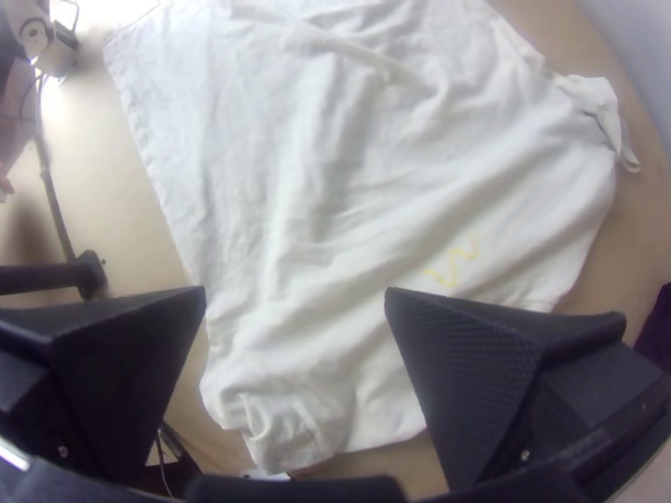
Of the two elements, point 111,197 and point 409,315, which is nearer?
point 409,315

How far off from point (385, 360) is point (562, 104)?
330mm

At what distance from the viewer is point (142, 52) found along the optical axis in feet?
0.926

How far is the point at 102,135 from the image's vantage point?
0.947 feet

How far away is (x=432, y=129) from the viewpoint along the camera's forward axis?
270mm

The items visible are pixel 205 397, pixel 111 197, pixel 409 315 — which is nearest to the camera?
pixel 409 315

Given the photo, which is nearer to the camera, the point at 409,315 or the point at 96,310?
the point at 96,310

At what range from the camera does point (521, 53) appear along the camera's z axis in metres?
0.262

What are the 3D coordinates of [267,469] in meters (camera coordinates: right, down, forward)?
(-0.057, 0.211, 0.250)

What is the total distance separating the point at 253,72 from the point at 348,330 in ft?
0.871

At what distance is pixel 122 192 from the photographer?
290mm

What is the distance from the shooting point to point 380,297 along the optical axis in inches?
11.00

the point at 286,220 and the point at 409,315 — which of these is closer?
the point at 409,315

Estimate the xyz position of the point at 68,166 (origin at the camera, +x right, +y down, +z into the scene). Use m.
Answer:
(-0.340, -0.100, 0.293)

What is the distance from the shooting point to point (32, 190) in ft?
0.980

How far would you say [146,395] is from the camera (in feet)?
0.227

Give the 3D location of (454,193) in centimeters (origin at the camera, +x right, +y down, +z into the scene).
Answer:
(10.8, -5.0, 27.2)

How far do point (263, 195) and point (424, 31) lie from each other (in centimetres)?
23.9

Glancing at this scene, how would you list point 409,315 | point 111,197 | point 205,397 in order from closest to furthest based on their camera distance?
point 409,315, point 205,397, point 111,197

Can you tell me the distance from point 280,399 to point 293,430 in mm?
33

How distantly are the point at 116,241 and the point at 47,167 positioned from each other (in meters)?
0.185

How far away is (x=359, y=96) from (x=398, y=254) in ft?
0.489

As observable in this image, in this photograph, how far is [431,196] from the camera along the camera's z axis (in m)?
0.273
